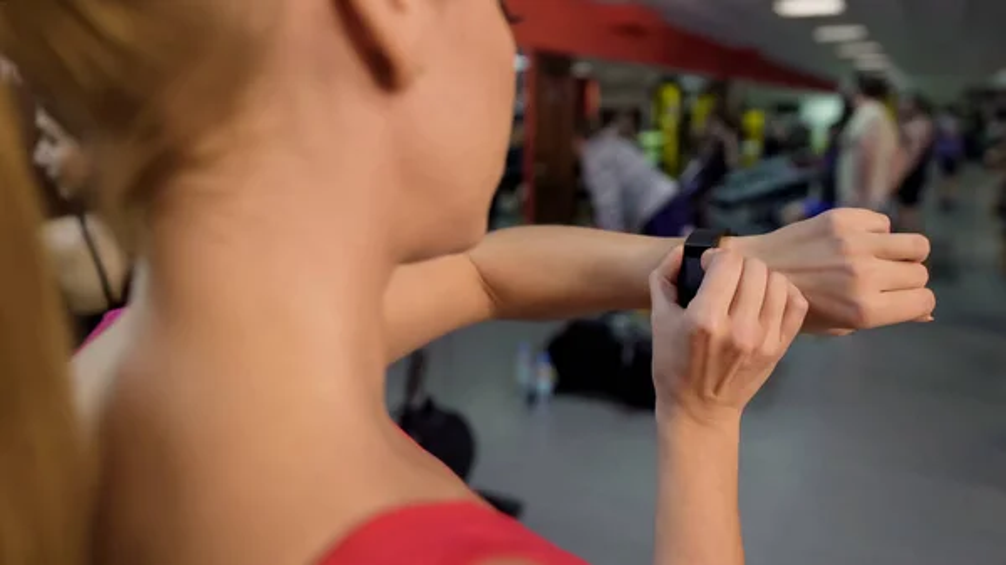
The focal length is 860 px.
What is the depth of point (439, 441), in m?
2.34
